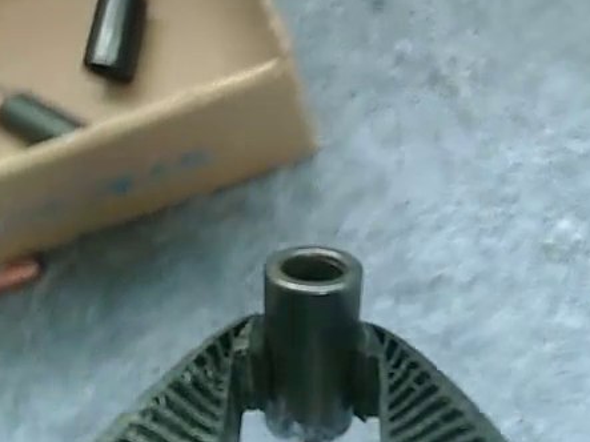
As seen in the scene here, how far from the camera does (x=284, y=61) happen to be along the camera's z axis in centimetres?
16.4

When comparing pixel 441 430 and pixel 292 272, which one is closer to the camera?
pixel 441 430

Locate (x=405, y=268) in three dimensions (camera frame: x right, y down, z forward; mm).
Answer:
(35, 15, 187)

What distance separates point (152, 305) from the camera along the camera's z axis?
20.2cm

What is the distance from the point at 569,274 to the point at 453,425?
0.334 ft

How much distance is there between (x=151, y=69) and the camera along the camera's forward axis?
0.776 feet

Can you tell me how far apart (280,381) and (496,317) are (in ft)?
0.296

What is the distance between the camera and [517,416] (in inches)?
6.49

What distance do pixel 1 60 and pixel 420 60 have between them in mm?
168

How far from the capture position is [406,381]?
0.335ft

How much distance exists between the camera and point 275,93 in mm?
169

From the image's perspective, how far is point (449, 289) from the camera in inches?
7.13

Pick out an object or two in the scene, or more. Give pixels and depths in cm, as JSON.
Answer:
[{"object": "black sleeve", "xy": [312, 321], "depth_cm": 10.3}, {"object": "box", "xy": [104, 188], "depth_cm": 19.1}]

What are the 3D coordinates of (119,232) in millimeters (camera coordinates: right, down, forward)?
(-61, 4, 215)

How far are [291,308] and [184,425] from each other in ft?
0.081

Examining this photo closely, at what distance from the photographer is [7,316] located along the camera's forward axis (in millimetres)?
214

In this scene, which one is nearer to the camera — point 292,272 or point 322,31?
point 292,272
